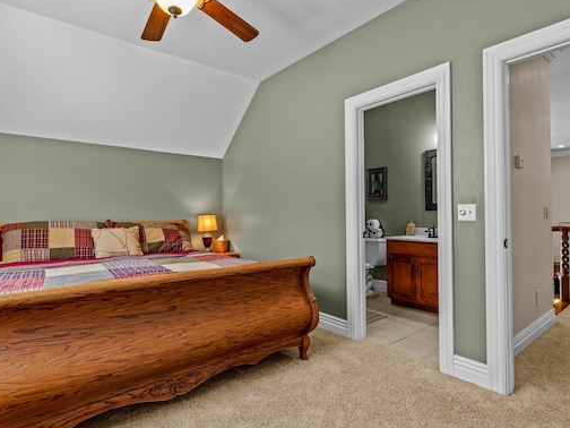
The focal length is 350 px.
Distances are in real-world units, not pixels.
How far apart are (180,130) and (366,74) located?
7.92 feet

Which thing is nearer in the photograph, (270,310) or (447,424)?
(447,424)

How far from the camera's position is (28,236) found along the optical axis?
3.23 m

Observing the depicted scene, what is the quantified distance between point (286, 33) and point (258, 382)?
2.68 m

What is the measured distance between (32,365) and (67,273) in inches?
39.8

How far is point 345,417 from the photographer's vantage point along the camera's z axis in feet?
6.04

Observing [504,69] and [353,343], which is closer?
[504,69]

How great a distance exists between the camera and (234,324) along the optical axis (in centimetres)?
212

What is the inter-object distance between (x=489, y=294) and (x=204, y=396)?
1.76 m

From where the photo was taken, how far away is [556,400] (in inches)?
78.8

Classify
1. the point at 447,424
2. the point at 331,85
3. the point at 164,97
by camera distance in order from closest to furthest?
the point at 447,424, the point at 331,85, the point at 164,97

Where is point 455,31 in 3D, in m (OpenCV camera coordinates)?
(1.10, -1.18, 2.27)

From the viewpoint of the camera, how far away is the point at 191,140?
4446 mm

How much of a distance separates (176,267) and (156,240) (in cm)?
144

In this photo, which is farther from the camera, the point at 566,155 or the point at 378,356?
the point at 566,155

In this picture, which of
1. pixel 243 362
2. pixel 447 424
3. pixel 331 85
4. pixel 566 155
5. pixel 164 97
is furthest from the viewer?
pixel 566 155

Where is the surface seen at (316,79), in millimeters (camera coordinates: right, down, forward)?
(289, -1250, 3266)

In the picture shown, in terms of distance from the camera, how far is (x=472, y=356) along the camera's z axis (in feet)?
7.25

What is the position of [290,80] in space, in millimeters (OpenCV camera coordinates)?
(51, -1351, 3557)

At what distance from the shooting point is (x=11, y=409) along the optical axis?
144 cm

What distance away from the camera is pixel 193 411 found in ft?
6.21

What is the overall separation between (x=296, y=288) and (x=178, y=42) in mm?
2376

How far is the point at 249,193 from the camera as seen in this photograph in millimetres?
4220
